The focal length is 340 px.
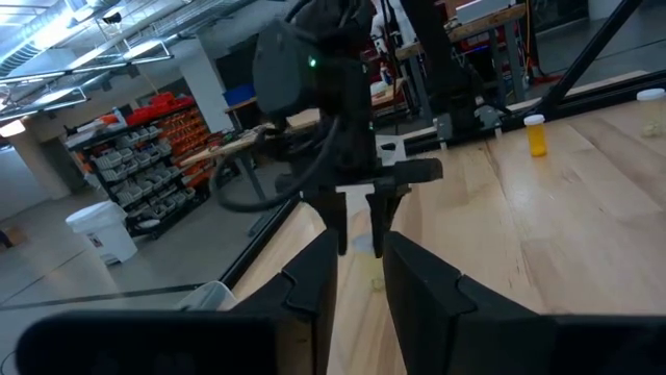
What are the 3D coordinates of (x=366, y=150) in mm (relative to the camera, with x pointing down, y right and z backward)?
(-36, 28, -305)

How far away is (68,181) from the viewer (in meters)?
5.288

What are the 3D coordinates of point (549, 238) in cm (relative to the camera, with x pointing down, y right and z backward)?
(5.0, 22.8, -35.4)

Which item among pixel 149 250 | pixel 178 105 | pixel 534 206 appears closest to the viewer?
pixel 534 206

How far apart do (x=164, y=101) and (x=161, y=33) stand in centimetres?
140.6

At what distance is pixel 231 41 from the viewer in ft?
17.391

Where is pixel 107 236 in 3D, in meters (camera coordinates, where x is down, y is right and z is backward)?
(0.457, -2.251, -3.300)

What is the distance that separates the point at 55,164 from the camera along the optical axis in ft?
17.057

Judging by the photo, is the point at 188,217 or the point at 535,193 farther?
the point at 188,217

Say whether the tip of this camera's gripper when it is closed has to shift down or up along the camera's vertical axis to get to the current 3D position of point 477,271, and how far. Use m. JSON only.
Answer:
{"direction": "down", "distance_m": 0.065}

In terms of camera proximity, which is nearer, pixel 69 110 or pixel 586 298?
pixel 586 298

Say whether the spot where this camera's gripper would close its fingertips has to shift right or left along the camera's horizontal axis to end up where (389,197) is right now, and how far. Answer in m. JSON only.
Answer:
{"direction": "right", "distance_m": 0.042}

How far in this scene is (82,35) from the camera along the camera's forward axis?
4901mm

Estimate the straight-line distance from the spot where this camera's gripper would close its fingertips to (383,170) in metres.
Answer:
0.208

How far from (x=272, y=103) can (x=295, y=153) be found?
47mm

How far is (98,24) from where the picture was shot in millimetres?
4723

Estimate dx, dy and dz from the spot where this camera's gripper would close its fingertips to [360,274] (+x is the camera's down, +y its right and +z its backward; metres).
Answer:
(0.084, 0.021, -0.306)

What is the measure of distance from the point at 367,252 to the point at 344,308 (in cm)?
10.1

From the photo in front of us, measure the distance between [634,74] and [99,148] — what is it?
14.348ft

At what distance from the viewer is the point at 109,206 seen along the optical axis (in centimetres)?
330.5

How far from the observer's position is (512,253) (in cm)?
35.3

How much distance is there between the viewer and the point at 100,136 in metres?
3.651

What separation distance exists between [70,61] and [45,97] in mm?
709

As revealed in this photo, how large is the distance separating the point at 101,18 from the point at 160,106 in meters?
1.426

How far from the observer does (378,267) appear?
415 mm

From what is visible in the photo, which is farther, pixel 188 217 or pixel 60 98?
pixel 60 98

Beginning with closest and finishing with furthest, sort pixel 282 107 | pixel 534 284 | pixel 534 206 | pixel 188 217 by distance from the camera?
pixel 282 107
pixel 534 284
pixel 534 206
pixel 188 217
